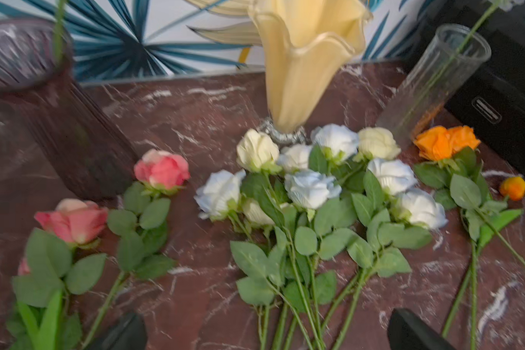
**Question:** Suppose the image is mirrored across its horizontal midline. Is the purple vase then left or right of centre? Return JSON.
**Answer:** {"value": "left"}

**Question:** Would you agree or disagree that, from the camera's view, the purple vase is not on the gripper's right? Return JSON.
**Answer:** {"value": "agree"}

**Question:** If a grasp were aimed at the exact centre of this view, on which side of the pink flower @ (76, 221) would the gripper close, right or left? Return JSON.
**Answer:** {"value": "right"}

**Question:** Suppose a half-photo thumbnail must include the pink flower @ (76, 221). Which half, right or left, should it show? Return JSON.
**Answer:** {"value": "left"}

